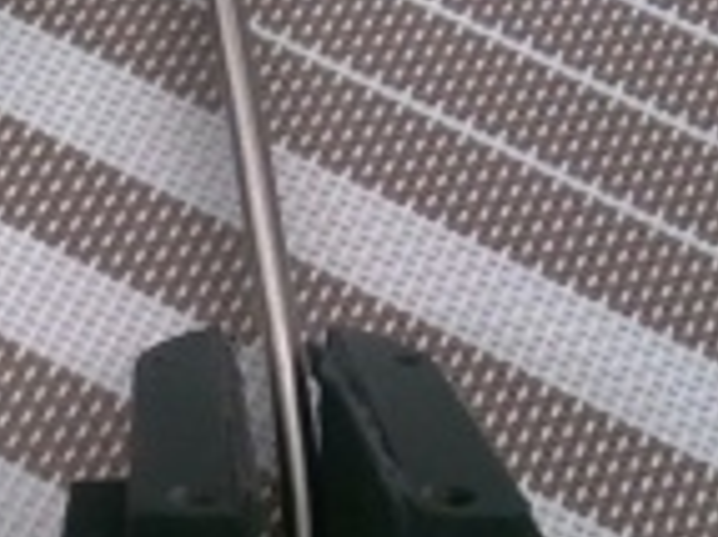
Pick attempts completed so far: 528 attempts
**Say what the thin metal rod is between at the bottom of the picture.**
The two dark gripper fingers

**Let me know the depth of the thin metal utensil handle @ [238, 82]. (Unit: millimeters)**
118 millimetres.

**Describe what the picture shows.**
A thin, shiny metal rod extends up from between two dark gripper fingers, above a woven surface with brown and white stripes.

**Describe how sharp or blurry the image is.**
Somewhat blurry and low-resolution

**Give the 3D distance separating point [675, 27] and point [193, 102]. (Unit: millimeters)**
59 millimetres.

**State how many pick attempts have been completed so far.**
528 pick attempts have been completed so far.

